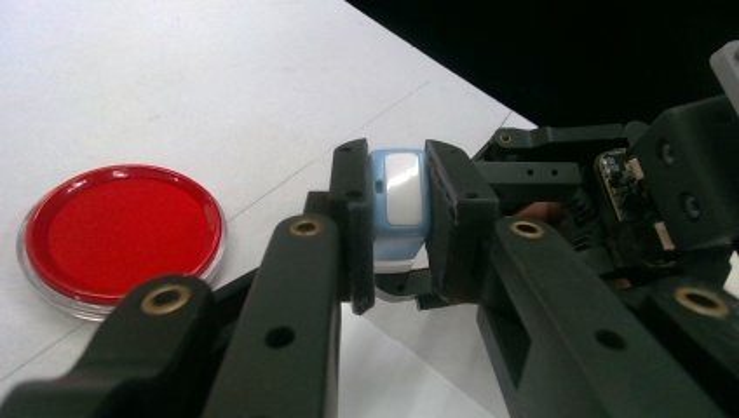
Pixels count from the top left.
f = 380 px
Question: What's the camera's distance to the point at 624,239? Measure in centimetres. Roughly is fine.
Answer: Around 14cm.

Question: need distance the point at 173,86 to the point at 718,147
Measure in centimetres. Roughly is fine.
Answer: roughly 29cm

Question: Between the point at 164,267 and the point at 173,86, which is at greater depth?
Answer: The point at 173,86 is farther.

Question: what depth is the point at 232,251 at
Measure in centimetres. Roughly is fine.
Answer: 20cm, roughly.

Question: At what distance from the camera does the point at 718,147 appear? Measure in centimetres. Roughly is fine.
Answer: Roughly 11cm.

Question: For the point at 344,241 and the point at 244,249, whose distance to the camera is larger?
Answer: The more distant is the point at 244,249.

